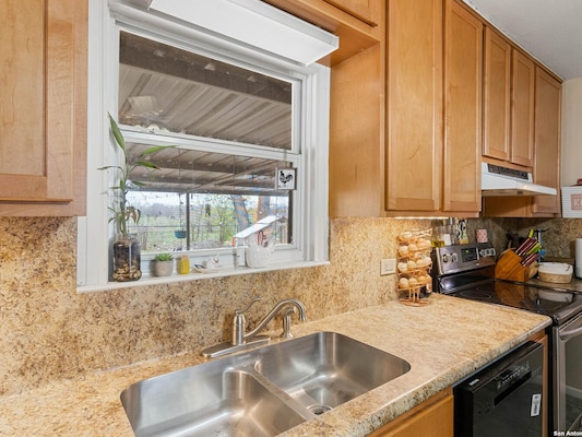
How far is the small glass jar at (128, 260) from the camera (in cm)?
112.7
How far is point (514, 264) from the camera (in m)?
2.506
